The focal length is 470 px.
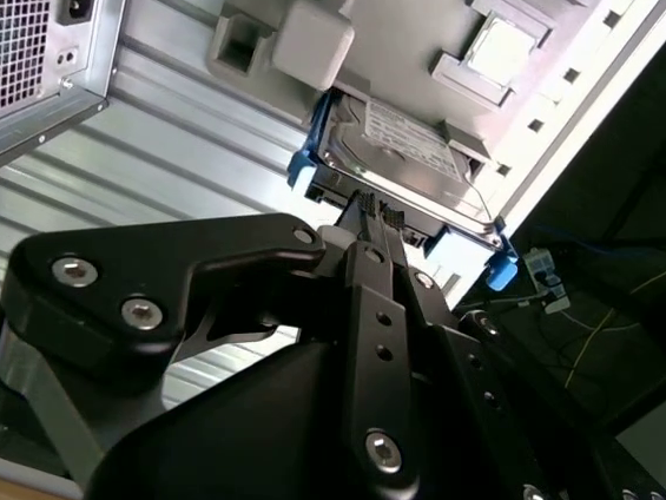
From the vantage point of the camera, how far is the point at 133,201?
1.317 ft

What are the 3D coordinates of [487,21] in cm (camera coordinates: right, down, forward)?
(9.8, -14.5, 29.3)

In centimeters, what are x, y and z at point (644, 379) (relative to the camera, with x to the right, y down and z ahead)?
(106.8, 44.3, 155.0)

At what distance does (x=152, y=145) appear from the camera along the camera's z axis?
373 millimetres

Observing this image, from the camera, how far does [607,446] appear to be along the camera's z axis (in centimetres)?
9.0

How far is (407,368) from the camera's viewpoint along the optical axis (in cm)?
8.3

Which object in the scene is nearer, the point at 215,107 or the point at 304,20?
the point at 304,20

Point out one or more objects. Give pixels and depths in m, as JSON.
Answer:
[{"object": "disk", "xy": [402, 157], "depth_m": 0.247}, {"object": "grey fixture tray", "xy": [407, 22], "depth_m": 0.307}]

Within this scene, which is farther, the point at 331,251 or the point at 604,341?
the point at 604,341

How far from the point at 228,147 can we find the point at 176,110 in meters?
0.05

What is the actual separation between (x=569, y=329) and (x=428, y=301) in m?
1.55

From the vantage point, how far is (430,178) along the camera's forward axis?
0.789 ft

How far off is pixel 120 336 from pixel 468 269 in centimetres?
18.5

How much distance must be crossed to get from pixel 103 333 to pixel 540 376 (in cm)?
9.3

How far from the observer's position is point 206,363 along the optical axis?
50.2cm

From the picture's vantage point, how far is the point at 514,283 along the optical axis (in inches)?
54.44

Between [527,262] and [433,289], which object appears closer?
[433,289]

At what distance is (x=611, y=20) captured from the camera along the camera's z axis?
0.996 ft
